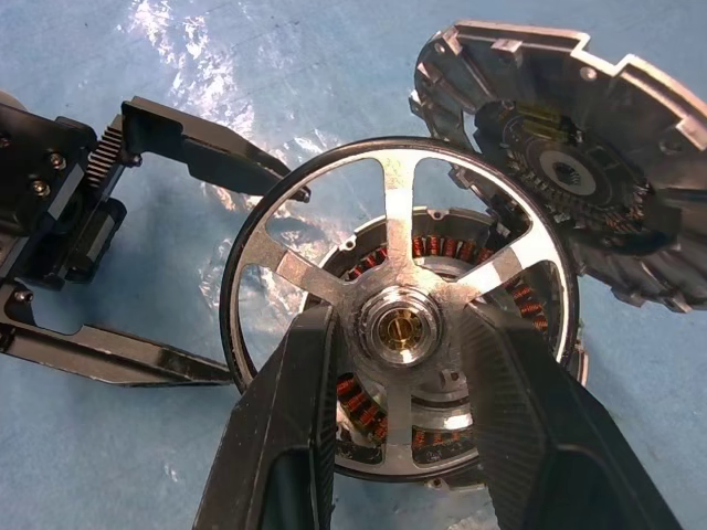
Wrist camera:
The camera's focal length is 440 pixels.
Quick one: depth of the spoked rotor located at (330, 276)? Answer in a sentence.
The spoked rotor located at (330, 276) sits 99 millimeters from the camera.
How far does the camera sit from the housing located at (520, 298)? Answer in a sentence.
From the look of it, the housing located at (520, 298) is 131 millimeters from the camera.
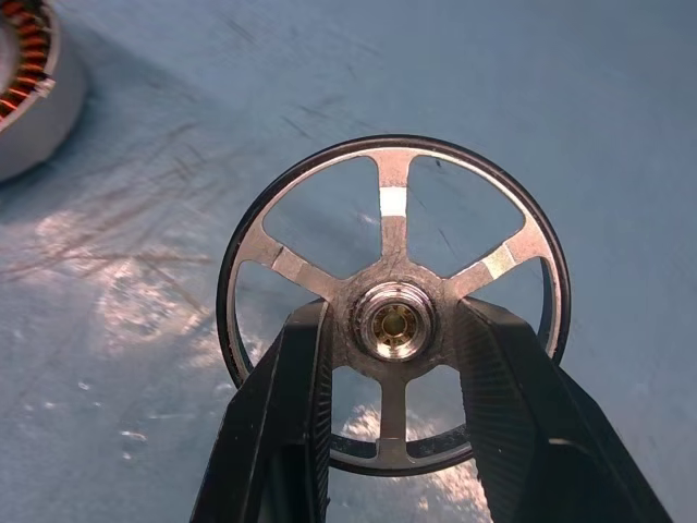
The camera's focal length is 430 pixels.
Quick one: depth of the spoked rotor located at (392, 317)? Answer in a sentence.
The spoked rotor located at (392, 317) sits 97 millimeters from the camera.
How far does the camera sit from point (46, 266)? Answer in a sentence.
From the look of it, point (46, 266) is 184 millimeters from the camera.
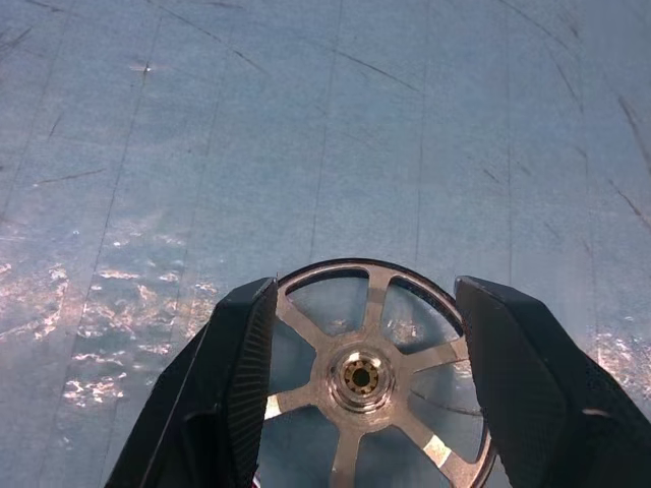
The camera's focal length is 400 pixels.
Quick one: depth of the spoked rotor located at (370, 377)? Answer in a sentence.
The spoked rotor located at (370, 377) sits 116 millimeters from the camera.
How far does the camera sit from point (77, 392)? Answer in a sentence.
From the look of it, point (77, 392) is 131 millimeters from the camera.
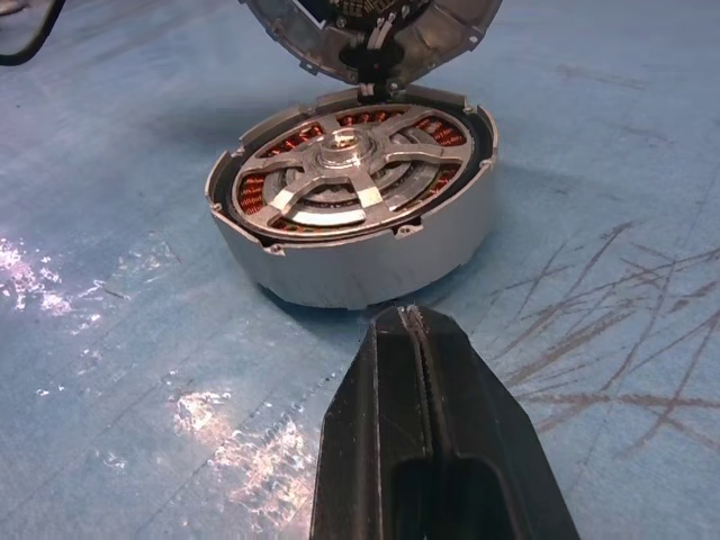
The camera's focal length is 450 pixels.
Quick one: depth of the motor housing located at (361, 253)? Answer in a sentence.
The motor housing located at (361, 253) sits 123 millimeters from the camera.
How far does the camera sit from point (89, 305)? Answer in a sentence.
From the look of it, point (89, 305) is 176 millimeters from the camera.
